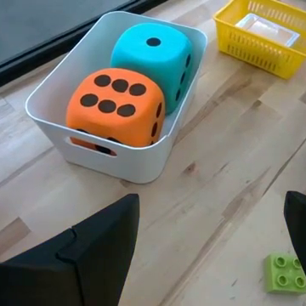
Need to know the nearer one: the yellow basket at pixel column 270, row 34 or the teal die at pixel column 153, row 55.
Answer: teal die
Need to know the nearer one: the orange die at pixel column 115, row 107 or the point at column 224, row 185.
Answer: orange die at pixel column 115, row 107
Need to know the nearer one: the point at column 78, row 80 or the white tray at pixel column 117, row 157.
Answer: white tray at pixel column 117, row 157
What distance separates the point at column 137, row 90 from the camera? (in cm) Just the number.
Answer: 27.8
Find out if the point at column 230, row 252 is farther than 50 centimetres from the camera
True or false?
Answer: False
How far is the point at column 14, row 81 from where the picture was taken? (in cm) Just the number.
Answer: 41.4
